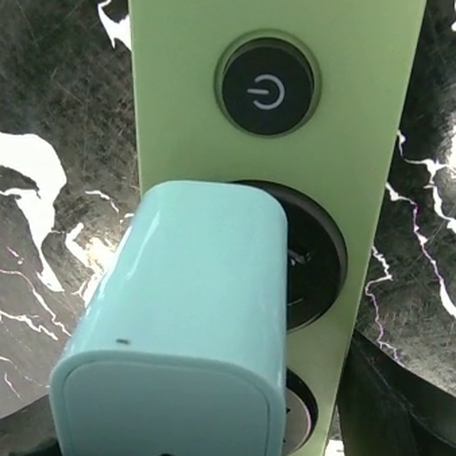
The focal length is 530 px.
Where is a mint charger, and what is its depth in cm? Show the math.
Pixel: (176, 358)
Edges: (54, 368), (284, 370)
Span in pixels = √((284 - 54)² + (370 - 368)²) = 230 px
Physical span ≈ 2.8 cm
Depth = focal length × physical span / span in pixels = 530 × 2.8 / 230 = 6.5 cm
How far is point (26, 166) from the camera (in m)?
0.14
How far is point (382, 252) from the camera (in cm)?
13.5
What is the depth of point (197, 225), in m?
0.08
